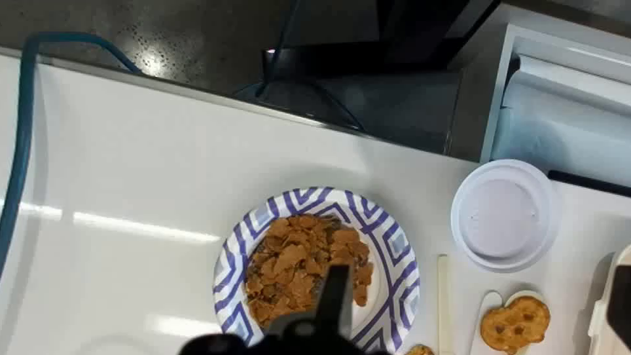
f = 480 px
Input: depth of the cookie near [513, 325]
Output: 0.406 m.
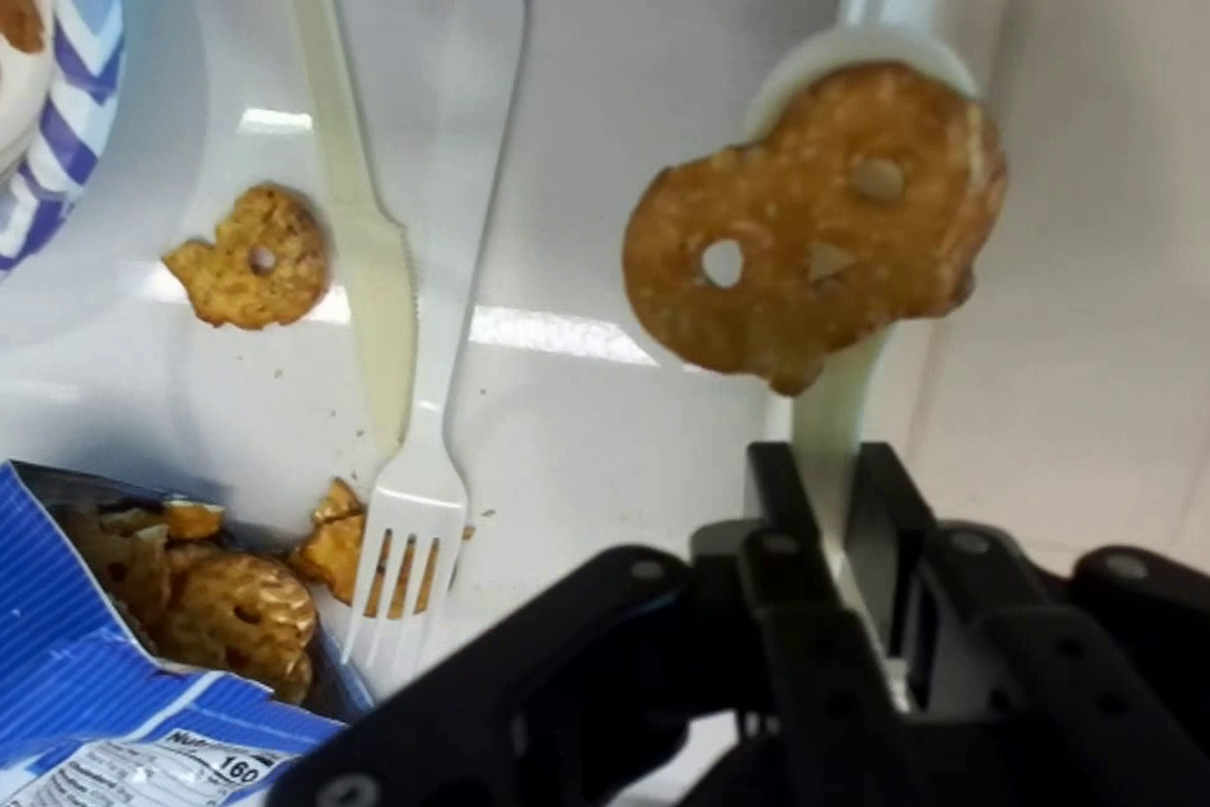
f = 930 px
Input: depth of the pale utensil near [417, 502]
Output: 0.258 m.
